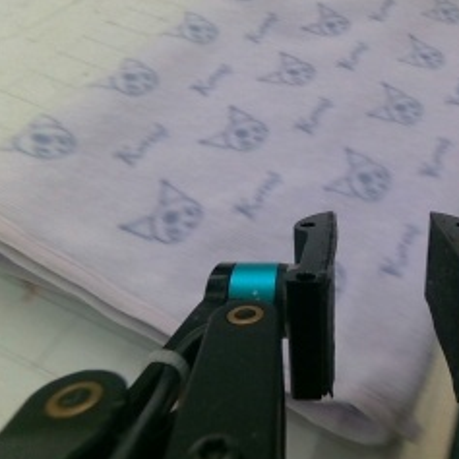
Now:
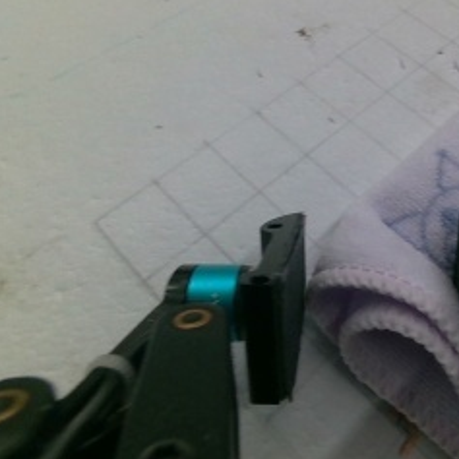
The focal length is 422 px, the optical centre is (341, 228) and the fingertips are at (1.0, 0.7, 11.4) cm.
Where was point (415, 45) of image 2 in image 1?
[66, 73]
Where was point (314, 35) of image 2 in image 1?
out of view
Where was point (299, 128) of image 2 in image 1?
out of view
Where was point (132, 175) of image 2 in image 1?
out of view
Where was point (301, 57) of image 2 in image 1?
out of view
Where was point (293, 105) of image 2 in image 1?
out of view
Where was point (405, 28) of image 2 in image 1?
[59, 63]
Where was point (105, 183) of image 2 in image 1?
out of view
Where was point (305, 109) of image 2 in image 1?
out of view
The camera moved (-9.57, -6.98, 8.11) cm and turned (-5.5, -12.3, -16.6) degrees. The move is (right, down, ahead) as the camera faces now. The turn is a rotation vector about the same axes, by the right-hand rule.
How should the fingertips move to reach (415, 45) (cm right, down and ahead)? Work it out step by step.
Same point in image 1: (66, 73)
Lens distortion: small
Without the rotation = (66, 73) rotated by (5.5, 12.3, 16.6) degrees = (227, -14)
Parallax in x = 227 - 415 = -188 px
Pixels from centre = 227 - 341 = -114 px
Depth = (focal length × move right - pixels from centre × move ahead) / parallax = (422 × (-9.57) - (-114) × 8.11) / (-188) = (-4038.54 - (-924.54)) / (-188) = -3114 / (-188) = 16.6 cm
Right of the camera = (x - centre x) × depth / focal length = (415 - 341) × 16.6 / 422 = 2.9 cm
Down from the camera = (y - centre y) × depth / focal length = (45 - 228) × 16.6 / 422 = -7.2 cm
From the fingertips = (right, down, depth) - fingertips = (2.9, -7.2, 16.6) - (1.0, 0.7, 11.4) = (1.9, -7.9, 5.2) cm
Is that point where the fingertips would close? no
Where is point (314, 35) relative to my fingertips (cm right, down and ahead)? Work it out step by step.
Same point in image 1: out of view, so can't triangulate
Depth by eye ≈ 15.9 cm
Right of the camera = (x - centre x) × depth / focal length = (314 - 341) × 15.9 / 422 = -1.0 cm
Down from the camera = (y - centre y) × depth / focal length = (35 - 228) × 15.9 / 422 = -7.3 cm
From the fingertips = (right, down, depth) - fingertips = (-1.0, -7.3, 15.9) - (1.0, 0.7, 11.4) = (-2.0, -8.0, 4.5) cm
Is that point where the fingertips would close? no
